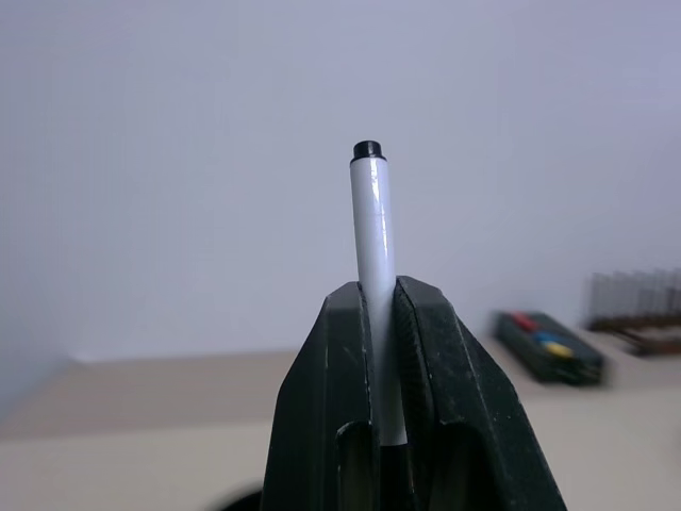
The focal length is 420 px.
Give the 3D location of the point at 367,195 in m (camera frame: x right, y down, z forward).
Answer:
(0.005, -0.015, 0.103)

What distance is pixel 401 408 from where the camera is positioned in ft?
0.280

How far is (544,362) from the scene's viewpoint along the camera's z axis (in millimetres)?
555

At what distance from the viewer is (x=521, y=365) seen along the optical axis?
60.7 cm

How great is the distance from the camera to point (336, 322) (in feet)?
0.260

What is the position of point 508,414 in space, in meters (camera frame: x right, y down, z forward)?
(0.023, 0.023, 0.059)

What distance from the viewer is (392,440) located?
0.276 feet

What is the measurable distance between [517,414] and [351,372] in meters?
0.025

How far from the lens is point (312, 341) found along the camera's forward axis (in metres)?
0.076

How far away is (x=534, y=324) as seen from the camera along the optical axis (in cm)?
65.9

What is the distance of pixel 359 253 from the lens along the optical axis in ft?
0.336

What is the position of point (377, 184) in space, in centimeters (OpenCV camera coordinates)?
(0.8, -1.7, 10.4)

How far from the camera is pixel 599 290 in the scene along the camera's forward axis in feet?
2.462
